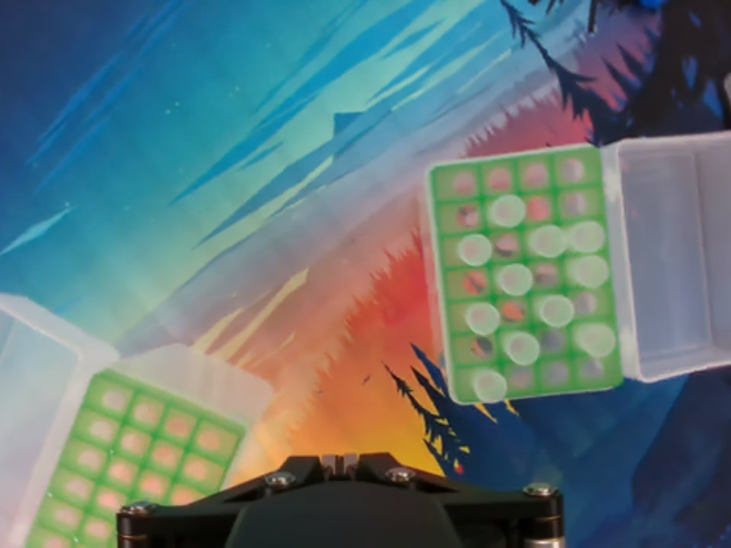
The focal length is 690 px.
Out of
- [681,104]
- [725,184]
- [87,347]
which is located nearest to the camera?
[87,347]

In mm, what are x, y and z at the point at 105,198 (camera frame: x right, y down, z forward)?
(-184, -53, 485)

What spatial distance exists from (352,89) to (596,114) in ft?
0.552

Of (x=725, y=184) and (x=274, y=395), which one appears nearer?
(x=725, y=184)

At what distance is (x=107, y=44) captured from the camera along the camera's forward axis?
1.575 ft

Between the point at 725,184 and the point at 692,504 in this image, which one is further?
the point at 692,504

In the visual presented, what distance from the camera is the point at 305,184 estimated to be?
0.484 m

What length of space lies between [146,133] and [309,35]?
13.3 centimetres

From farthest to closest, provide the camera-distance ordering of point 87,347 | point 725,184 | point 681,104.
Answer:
point 681,104
point 725,184
point 87,347

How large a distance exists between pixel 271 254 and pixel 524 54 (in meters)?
0.223

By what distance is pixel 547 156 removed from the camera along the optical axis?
349mm

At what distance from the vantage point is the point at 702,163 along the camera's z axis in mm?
414

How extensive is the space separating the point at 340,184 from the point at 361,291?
7.7 centimetres

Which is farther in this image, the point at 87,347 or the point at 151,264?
the point at 151,264

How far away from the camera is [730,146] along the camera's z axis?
39.5 cm

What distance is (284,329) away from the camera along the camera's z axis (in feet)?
1.601

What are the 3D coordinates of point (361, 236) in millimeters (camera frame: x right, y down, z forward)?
(-3, -26, 485)

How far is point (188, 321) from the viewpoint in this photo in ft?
1.600

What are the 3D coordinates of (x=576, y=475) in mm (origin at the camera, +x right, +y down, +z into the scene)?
(149, 143, 491)

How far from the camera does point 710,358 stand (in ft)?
1.294

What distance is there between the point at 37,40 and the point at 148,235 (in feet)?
0.511

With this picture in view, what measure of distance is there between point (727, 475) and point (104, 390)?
0.421 m

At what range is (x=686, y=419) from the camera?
489mm
